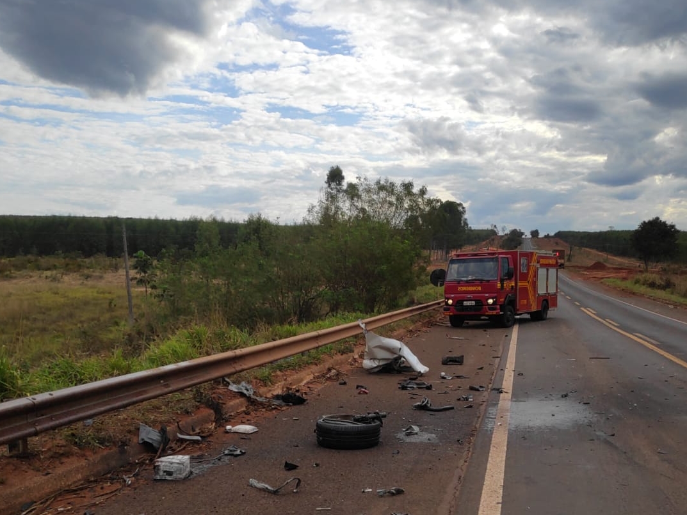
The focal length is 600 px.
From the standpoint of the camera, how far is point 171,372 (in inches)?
242

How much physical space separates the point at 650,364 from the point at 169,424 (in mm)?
9311

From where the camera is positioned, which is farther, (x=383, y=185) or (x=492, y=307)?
(x=383, y=185)

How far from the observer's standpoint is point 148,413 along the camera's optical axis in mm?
6132

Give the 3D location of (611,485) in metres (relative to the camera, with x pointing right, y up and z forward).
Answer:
(2.11, -1.80, 4.75)

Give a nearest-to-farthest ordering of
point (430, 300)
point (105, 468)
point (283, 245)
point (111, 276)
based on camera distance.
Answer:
point (105, 468), point (283, 245), point (430, 300), point (111, 276)

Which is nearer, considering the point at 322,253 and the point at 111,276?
the point at 322,253

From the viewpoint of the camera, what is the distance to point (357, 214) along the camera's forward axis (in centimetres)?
2746

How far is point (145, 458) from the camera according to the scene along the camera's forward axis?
5.35 m

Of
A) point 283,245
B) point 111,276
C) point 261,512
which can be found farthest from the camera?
point 111,276

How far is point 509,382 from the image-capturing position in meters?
9.45

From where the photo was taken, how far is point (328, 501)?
4.37m

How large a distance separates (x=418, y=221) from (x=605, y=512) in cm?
3120

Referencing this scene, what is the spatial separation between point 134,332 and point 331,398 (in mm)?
11730

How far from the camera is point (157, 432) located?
556 centimetres

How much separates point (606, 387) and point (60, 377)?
24.8ft

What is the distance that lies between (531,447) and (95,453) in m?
4.00

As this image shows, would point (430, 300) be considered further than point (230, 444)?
Yes

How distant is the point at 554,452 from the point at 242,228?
20.9 meters

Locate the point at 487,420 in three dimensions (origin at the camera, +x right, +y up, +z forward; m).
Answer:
(1.66, -1.89, 6.94)

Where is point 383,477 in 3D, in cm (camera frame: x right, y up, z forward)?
(33, -182, 495)

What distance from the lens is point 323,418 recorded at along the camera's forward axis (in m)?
6.21

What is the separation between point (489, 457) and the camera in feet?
17.9
